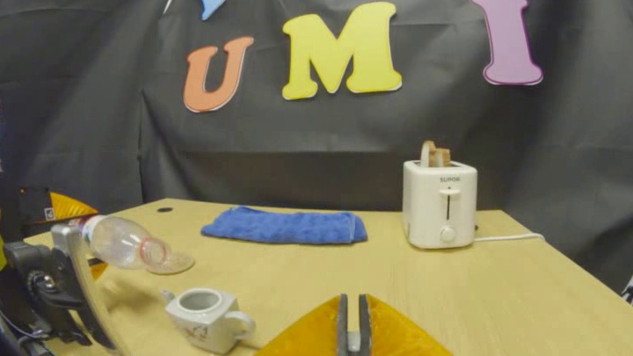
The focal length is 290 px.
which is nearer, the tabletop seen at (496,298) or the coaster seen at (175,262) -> the tabletop
